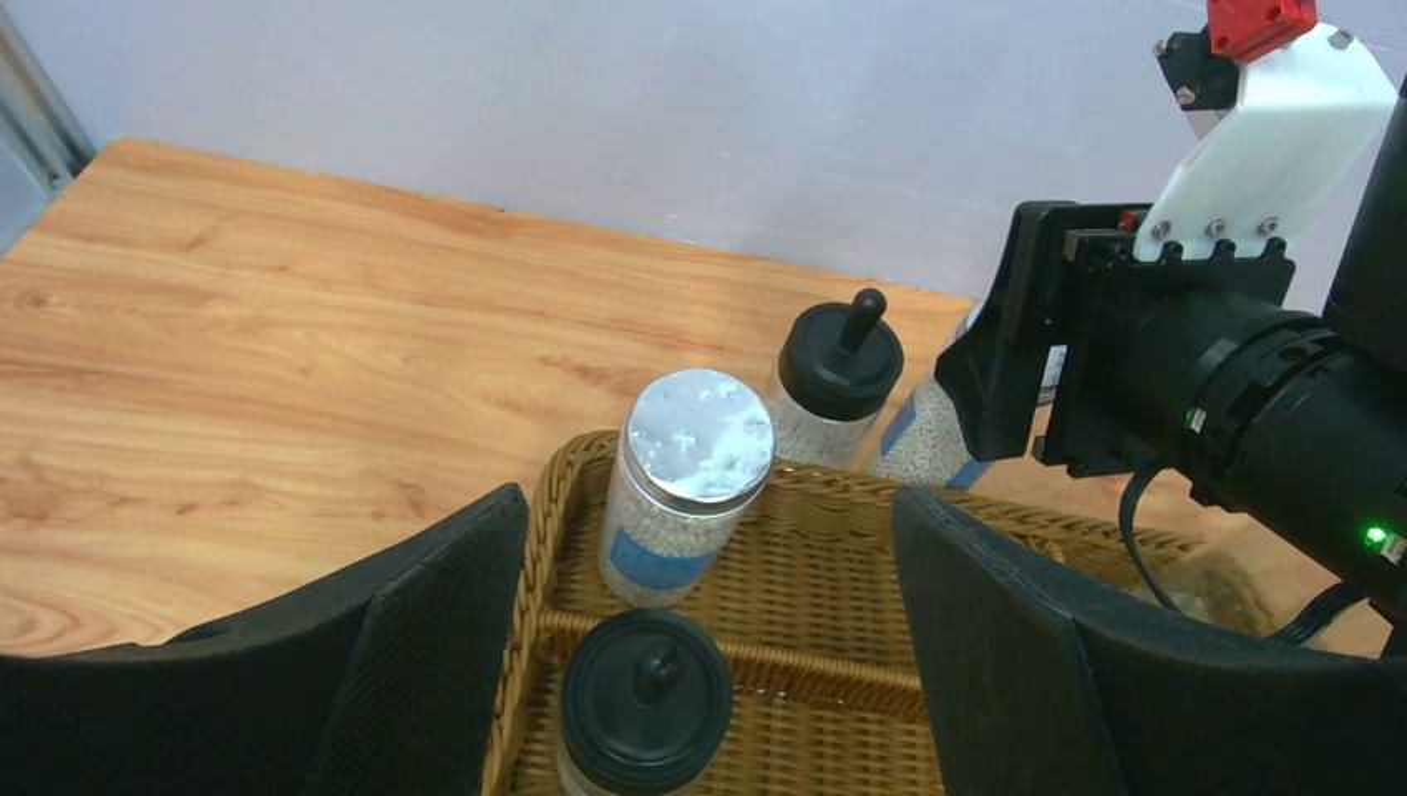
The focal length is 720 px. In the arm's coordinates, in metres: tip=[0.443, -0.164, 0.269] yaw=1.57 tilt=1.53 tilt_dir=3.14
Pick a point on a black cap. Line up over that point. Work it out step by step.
Black cap: at (647, 687)
Spot straight below the gripper: (654, 667)
Error right in the image ≈ -0.001 m
Error up in the image ≈ -0.004 m
Image right, in the arm's axes = (cos(yaw), sin(yaw)) = (cos(1.57), sin(1.57)) = (0.001, 1.000)
Image up, in the arm's axes = (-sin(yaw), cos(yaw)) = (-1.000, 0.001)
Move = error right × image right + error up × image up = -0.001 × (0.001, 1.000) + (-0.004) × (-1.000, 0.001) = (0.004, -0.001) m
New position = tip + move = (0.443, -0.164) + (0.004, -0.001) = (0.447, -0.165) m
Length of the move = √(0.004² + (-0.001)²) = 0.004 m
Lined up to begin with (within 0.02 m)? 0.004 < 0.02, so yes
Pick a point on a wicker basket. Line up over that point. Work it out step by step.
Wicker basket: at (828, 733)
Spot straight below the gripper: (654, 667)
Error right in the image ≈ 0.101 m
Error up in the image ≈ 0.013 m (as if seen from straight overhead; perspective puts the point's pixel below the landing spot)
Image right, in the arm's axes = (cos(yaw), sin(yaw)) = (cos(1.57), sin(1.57)) = (0.001, 1.000)
Image up, in the arm's axes = (-sin(yaw), cos(yaw)) = (-1.000, 0.001)
Move = error right × image right + error up × image up = 0.101 × (0.001, 1.000) + 0.013 × (-1.000, 0.001) = (-0.013, 0.101) m
New position = tip + move = (0.443, -0.164) + (-0.013, 0.101) = (0.430, -0.063) m
Length of the move = √((-0.013)² + 0.101²) = 0.102 m
Lined up to begin with (within 0.02 m)? 0.102 ≥ 0.02, so no
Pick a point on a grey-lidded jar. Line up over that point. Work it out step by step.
Grey-lidded jar: at (696, 451)
Spot straight below the gripper: (654, 667)
Error right in the image ≈ 0.007 m
Error up in the image ≈ 0.070 m
Image right, in the arm's axes = (cos(yaw), sin(yaw)) = (cos(1.57), sin(1.57)) = (0.001, 1.000)
Image up, in the arm's axes = (-sin(yaw), cos(yaw)) = (-1.000, 0.001)
Move = error right × image right + error up × image up = 0.007 × (0.001, 1.000) + 0.070 × (-1.000, 0.001) = (-0.070, 0.007) m
New position = tip + move = (0.443, -0.164) + (-0.070, 0.007) = (0.373, -0.157) m
Length of the move = √((-0.070)² + 0.007²) = 0.070 m
Lined up to begin with (within 0.02 m)? 0.070 ≥ 0.02, so no
